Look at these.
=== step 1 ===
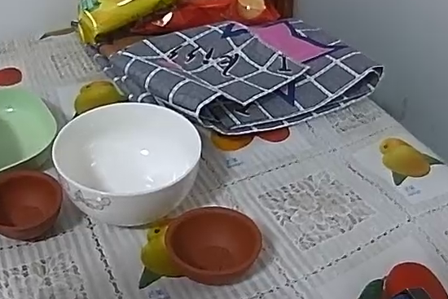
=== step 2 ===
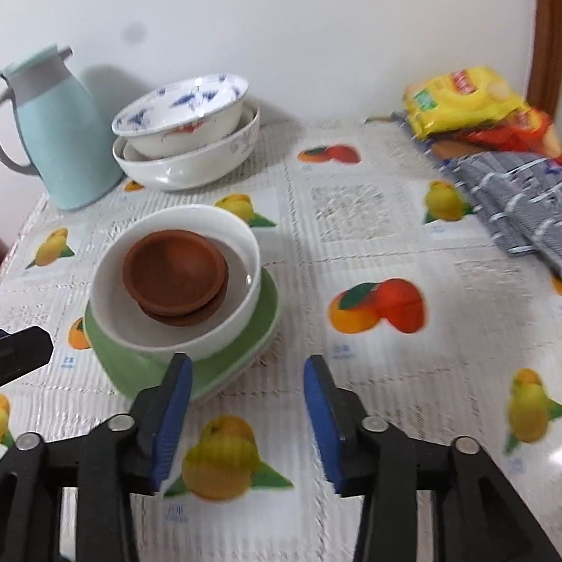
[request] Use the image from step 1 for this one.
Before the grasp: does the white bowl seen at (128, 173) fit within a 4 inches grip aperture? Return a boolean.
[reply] false
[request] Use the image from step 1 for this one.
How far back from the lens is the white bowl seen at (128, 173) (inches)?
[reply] 18.1
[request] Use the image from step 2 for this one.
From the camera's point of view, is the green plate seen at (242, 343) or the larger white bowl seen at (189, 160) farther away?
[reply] larger white bowl
